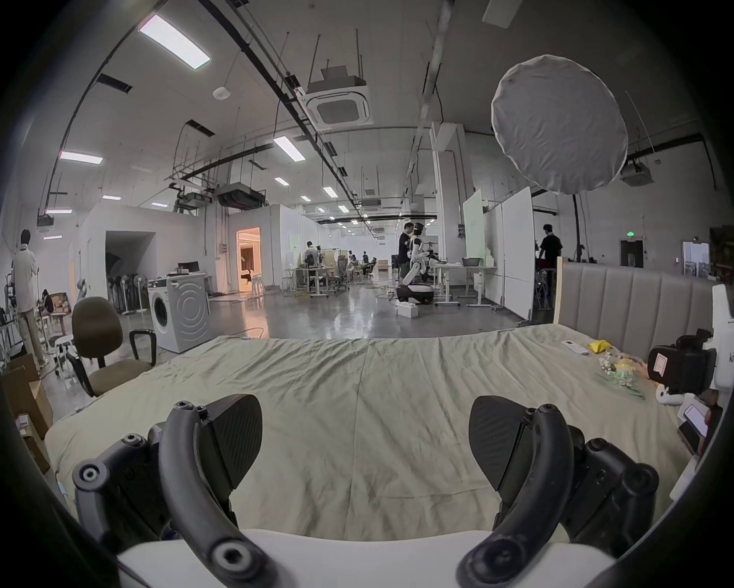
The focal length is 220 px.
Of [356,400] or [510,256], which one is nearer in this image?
[356,400]

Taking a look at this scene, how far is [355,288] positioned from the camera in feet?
21.53

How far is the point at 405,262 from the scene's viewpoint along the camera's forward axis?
14.618 ft

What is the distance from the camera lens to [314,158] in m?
5.91

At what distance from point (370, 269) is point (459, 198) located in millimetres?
3661

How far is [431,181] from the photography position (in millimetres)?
6505

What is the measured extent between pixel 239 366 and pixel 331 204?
7.92 m

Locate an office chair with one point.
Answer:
[96, 338]

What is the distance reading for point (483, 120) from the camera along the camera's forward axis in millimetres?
4308

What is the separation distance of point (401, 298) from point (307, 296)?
8.831ft

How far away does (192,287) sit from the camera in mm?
1972

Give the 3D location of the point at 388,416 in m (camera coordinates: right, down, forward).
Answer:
(0.049, 0.286, 0.460)

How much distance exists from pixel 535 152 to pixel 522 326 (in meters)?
2.20

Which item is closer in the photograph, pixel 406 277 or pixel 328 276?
pixel 406 277

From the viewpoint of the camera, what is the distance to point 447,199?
5.46 meters

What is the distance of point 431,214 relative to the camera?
704.0 cm

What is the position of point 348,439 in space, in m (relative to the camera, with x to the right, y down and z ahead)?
(-0.039, 0.301, 0.389)

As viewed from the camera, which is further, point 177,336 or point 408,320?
point 408,320
